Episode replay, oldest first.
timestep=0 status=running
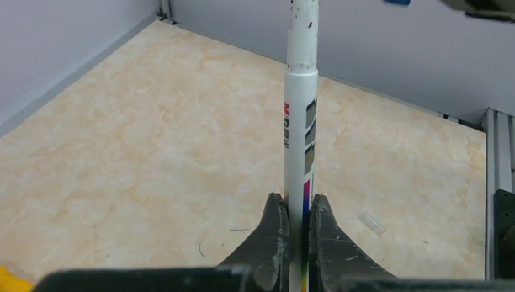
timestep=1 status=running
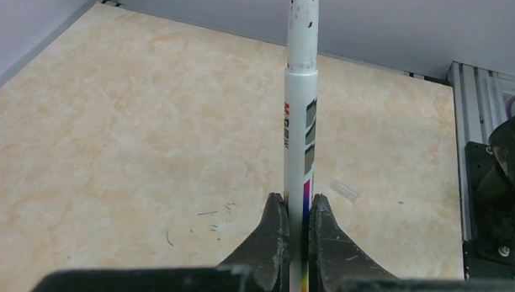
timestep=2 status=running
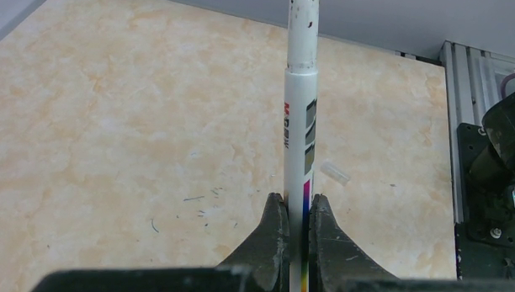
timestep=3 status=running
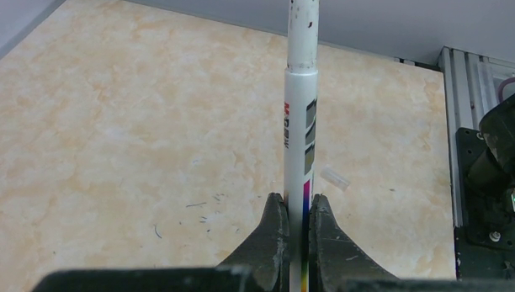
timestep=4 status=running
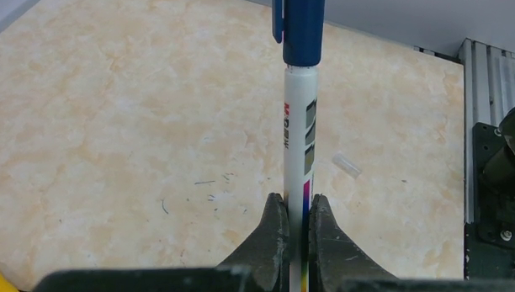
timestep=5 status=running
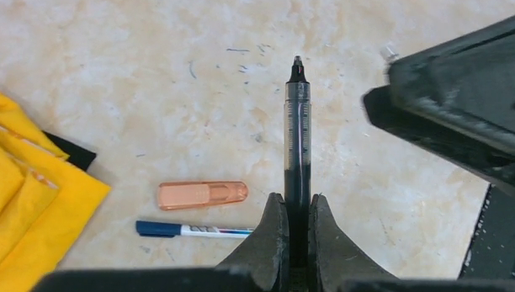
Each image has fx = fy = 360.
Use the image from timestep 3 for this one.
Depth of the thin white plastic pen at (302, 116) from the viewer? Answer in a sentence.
The image puts the thin white plastic pen at (302, 116) at a depth of 10.8 centimetres.
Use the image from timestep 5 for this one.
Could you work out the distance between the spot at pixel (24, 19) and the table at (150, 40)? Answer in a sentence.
From the spot at pixel (24, 19) to the table at (150, 40) it is 12.2 centimetres.
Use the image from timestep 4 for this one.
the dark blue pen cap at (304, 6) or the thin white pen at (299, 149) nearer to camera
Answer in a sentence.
For the dark blue pen cap at (304, 6) versus the thin white pen at (299, 149), closer to the camera is the dark blue pen cap.
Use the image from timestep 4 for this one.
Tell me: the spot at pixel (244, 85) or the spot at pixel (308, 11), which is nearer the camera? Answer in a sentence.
Of the spot at pixel (244, 85) and the spot at pixel (308, 11), the camera is closer to the spot at pixel (308, 11).
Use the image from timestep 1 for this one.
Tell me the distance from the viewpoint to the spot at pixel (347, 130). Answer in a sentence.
From the look of it, the spot at pixel (347, 130) is 56.4 centimetres from the camera.
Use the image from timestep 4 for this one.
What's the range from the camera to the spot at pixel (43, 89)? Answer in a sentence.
The camera is separated from the spot at pixel (43, 89) by 52.6 centimetres.
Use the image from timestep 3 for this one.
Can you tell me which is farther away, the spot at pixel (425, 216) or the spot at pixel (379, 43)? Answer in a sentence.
Between the spot at pixel (379, 43) and the spot at pixel (425, 216), the one that lies farther from the camera is the spot at pixel (379, 43).
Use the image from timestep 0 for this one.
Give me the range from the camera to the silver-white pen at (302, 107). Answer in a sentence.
The distance between the lens and the silver-white pen at (302, 107) is 10.6 centimetres.
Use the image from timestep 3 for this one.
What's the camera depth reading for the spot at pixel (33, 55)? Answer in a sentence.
From the lens, the spot at pixel (33, 55) is about 62.1 centimetres away.
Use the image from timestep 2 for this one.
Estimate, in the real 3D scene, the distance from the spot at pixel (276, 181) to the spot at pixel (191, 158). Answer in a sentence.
The spot at pixel (276, 181) and the spot at pixel (191, 158) are 11.6 centimetres apart.
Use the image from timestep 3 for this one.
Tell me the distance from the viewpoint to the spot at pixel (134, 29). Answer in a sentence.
The range from the camera to the spot at pixel (134, 29) is 67.0 centimetres.
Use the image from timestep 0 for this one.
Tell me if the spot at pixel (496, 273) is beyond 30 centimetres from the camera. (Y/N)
Y
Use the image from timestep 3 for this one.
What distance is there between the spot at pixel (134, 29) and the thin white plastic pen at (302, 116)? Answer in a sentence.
Taking depth into account, the spot at pixel (134, 29) and the thin white plastic pen at (302, 116) are 63.7 centimetres apart.
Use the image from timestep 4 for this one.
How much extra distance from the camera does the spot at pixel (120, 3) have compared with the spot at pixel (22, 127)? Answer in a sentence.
The front-to-back separation from the spot at pixel (22, 127) back to the spot at pixel (120, 3) is 15.2 centimetres.
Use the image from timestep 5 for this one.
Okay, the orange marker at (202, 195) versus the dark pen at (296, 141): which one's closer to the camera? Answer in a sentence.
Of the orange marker at (202, 195) and the dark pen at (296, 141), the camera is closer to the dark pen.
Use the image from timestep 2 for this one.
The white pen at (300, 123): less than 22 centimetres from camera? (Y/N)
Y
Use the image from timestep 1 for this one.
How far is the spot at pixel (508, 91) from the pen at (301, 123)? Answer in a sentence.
distance from the spot at pixel (508, 91) to the pen at (301, 123) is roughly 70.5 centimetres
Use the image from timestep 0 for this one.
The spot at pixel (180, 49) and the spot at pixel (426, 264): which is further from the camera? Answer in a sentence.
Comparing the spot at pixel (426, 264) and the spot at pixel (180, 49), the more distant object is the spot at pixel (180, 49).
